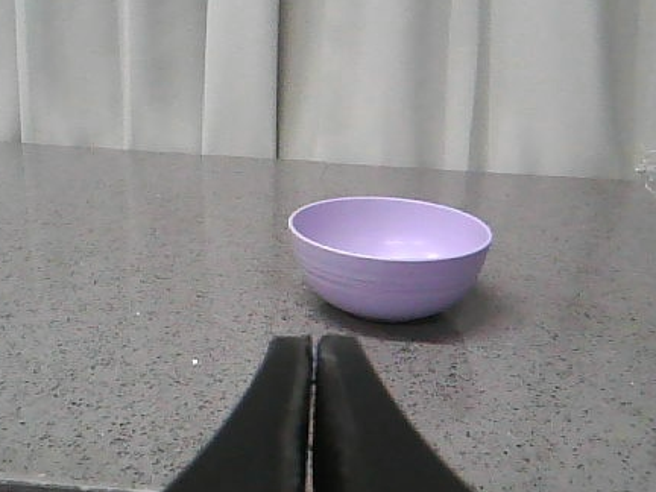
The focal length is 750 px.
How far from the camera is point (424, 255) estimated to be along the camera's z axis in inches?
21.59

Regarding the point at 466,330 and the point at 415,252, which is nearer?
the point at 466,330

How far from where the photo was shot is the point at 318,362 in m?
0.108

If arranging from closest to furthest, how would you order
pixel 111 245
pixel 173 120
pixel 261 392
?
1. pixel 261 392
2. pixel 111 245
3. pixel 173 120

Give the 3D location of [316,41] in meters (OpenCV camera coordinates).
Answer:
(-0.013, -0.245, 0.900)

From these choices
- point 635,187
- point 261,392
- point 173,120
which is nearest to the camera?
point 261,392

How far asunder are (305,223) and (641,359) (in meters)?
0.226

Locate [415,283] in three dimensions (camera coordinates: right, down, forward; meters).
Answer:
(0.051, 0.022, 0.444)

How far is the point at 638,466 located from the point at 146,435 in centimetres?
22.8

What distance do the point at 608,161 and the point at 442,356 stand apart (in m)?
0.559

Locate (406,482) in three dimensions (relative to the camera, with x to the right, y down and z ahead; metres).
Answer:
(0.008, 0.024, 0.080)

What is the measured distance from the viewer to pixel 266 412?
9.3cm

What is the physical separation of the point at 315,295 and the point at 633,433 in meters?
0.222

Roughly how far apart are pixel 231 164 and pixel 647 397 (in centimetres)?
57.4

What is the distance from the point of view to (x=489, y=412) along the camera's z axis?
397 mm

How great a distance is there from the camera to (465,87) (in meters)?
0.900

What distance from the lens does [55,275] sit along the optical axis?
54.5 centimetres

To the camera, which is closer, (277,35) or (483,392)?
(483,392)

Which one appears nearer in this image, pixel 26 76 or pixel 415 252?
pixel 415 252

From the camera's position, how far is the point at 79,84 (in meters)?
0.928

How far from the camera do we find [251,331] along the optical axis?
47.1 centimetres

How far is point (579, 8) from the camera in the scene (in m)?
0.852

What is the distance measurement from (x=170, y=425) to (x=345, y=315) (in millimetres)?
159
